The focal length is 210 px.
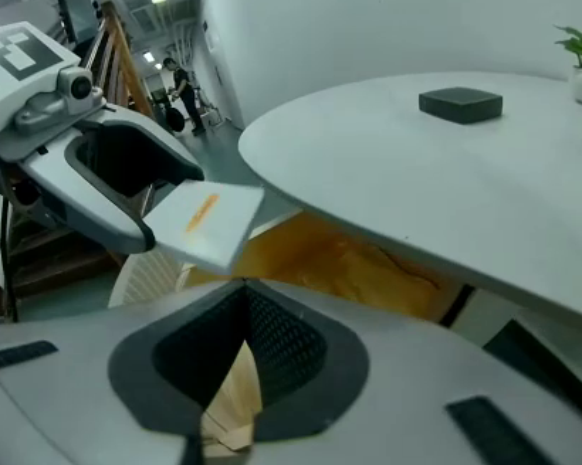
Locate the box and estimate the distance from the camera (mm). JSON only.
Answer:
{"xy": [210, 224], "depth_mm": 127}

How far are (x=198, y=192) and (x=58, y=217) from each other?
98mm

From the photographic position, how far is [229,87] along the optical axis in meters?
2.70

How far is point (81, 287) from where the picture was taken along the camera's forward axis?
1.14 m

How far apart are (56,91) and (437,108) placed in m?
0.33

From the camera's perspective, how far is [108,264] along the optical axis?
1.22 meters

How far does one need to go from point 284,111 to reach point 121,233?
1.085 ft

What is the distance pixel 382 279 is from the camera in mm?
311

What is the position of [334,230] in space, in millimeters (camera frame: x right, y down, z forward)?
(75, -3, 382)

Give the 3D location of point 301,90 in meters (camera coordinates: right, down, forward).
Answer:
(0.100, -0.887, 1.177)

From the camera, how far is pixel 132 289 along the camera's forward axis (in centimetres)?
18.0

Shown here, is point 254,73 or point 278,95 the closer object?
point 278,95

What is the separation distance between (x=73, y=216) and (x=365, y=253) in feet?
1.19

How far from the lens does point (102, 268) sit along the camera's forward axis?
121.4 centimetres

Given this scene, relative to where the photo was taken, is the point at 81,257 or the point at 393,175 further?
the point at 81,257

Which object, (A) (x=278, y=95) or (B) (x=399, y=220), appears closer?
(B) (x=399, y=220)

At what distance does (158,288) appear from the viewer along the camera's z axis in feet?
0.75

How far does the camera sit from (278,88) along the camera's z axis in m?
1.42
